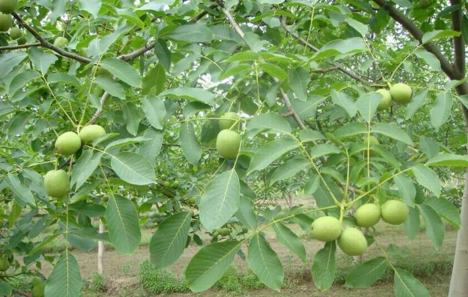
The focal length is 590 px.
Estimate depth: the tree branch at (282,90). Use mm.
1118 millimetres

Please determine how far apart the green leaf at (220,200) and the green walnut at (352,242) are. Use mm.
228 millimetres

What's the depth of the green leaf at (220,200) in this frame? Use mm.
916 millimetres

Let me know the depth of the green walnut at (352,242). Use mm.
951 millimetres

Tell me how far into the scene point (172,250) sits, measured from the camera. Use mm.
969 millimetres

Could you estimate how far point (155,106) is from the camera? Use mm.
1058 millimetres

Distance, the tree branch at (282,90) to point (155,106)? Use mm.
243 millimetres

distance from point (134,232) to point (172,250)? Use mm.
69 millimetres

